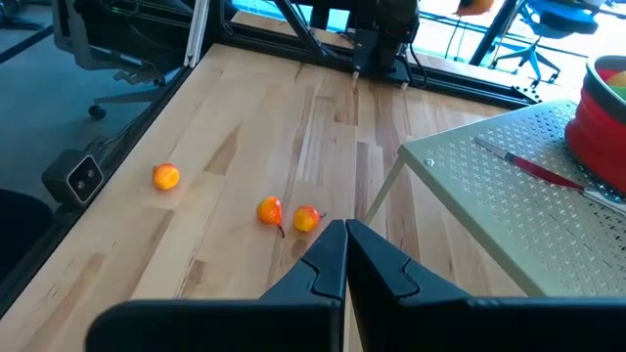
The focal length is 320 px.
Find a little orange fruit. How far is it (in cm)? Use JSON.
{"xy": [166, 174], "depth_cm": 38.9}
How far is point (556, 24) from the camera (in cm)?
245.1
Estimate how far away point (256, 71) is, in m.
0.624
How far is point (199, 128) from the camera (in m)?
0.487
